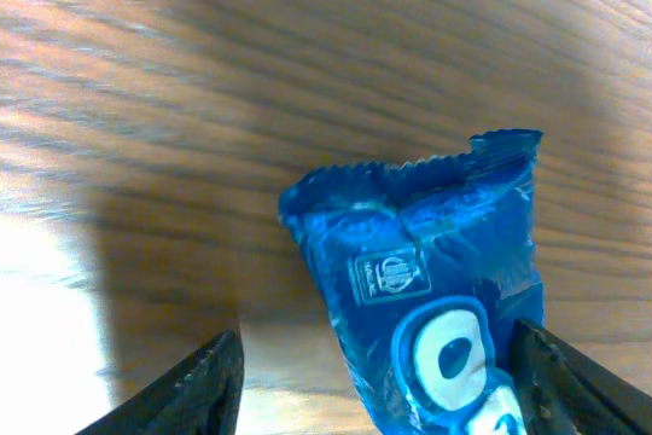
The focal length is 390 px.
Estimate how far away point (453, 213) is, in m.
0.081
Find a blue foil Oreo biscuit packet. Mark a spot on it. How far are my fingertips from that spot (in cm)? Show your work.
Where the fingertips would meet: pixel (362, 359), depth ~ 9.5 cm
Blue foil Oreo biscuit packet: pixel (411, 233), depth ~ 8.0 cm
Ahead = object depth - fingertip depth = 8.0 - 9.5 = -1.5 cm
Right of the fingertips ~ 1.0 cm
Down from the fingertips ~ -3.1 cm
Straight-line distance = sqrt(ahead**2 + right**2 + down**2) = sqrt((-1.5)**2 + 1.0**2 + (-3.1)**2) = 3.6 cm
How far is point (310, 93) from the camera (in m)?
0.100
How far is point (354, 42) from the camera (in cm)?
10.3
